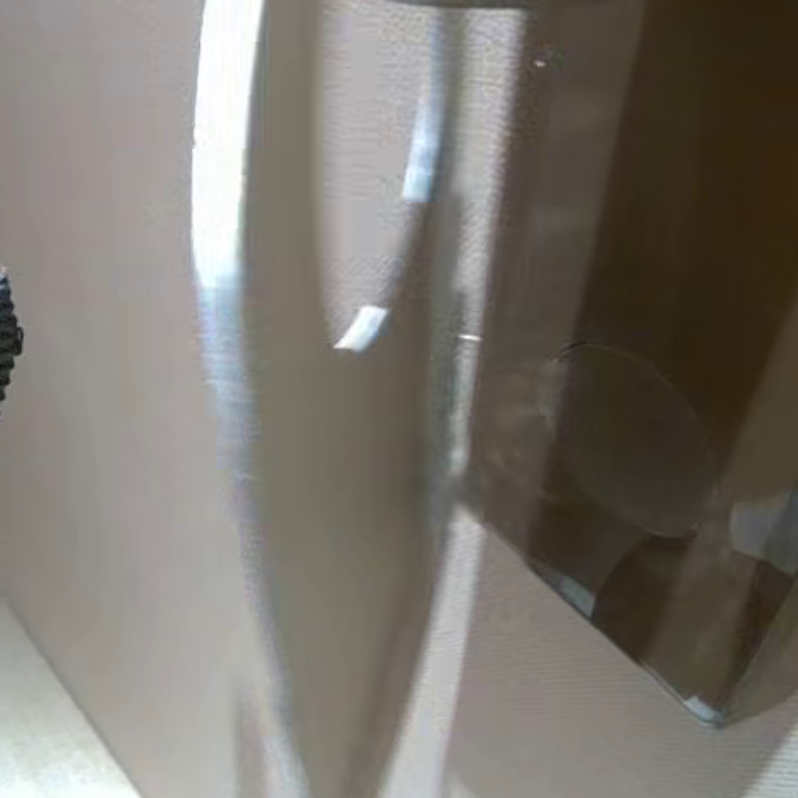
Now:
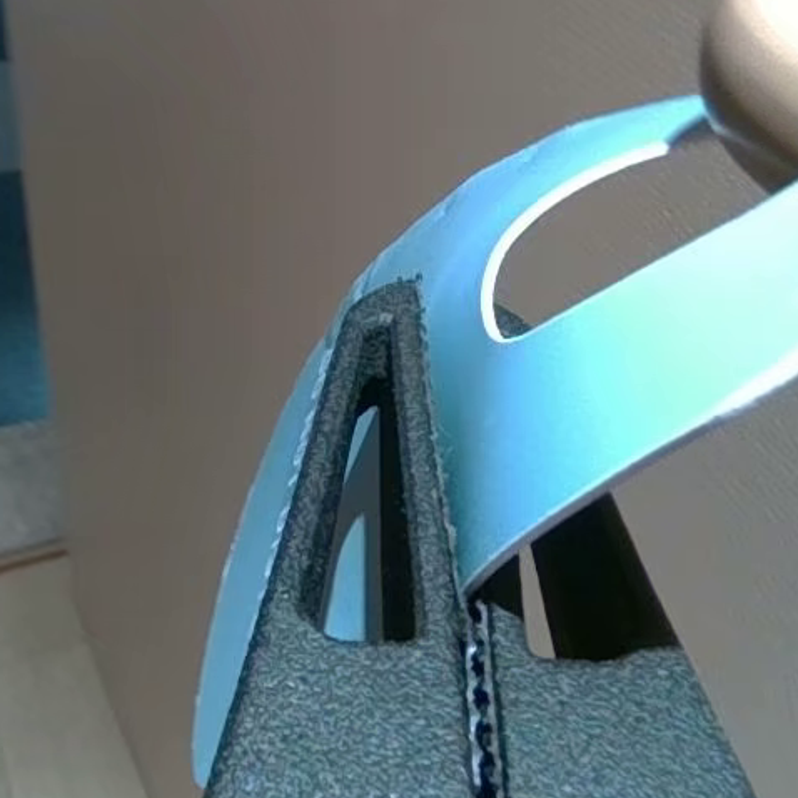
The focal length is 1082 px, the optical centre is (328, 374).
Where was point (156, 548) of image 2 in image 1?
out of view
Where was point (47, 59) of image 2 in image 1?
out of view
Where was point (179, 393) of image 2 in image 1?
out of view
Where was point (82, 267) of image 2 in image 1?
out of view
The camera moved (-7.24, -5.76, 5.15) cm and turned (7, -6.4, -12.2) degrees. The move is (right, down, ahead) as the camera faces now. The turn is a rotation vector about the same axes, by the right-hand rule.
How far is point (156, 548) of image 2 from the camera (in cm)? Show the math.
Same point in image 1: out of view, so can't triangulate
Estimated depth ≈ 77.4 cm
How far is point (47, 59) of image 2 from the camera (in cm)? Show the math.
Same point in image 1: out of view, so can't triangulate
Estimated depth ≈ 75.3 cm
